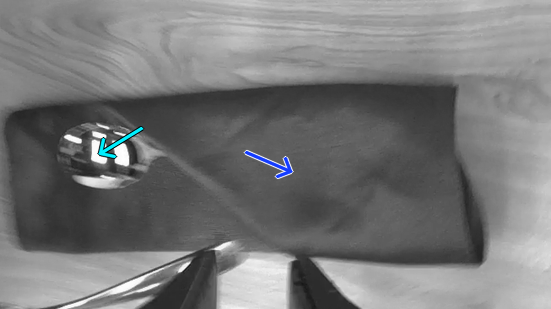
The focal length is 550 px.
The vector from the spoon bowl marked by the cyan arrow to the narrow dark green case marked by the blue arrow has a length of 10.9 centimetres.
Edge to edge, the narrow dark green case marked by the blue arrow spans 8.3 centimetres.
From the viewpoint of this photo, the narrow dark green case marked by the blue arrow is 26.2 centimetres away.
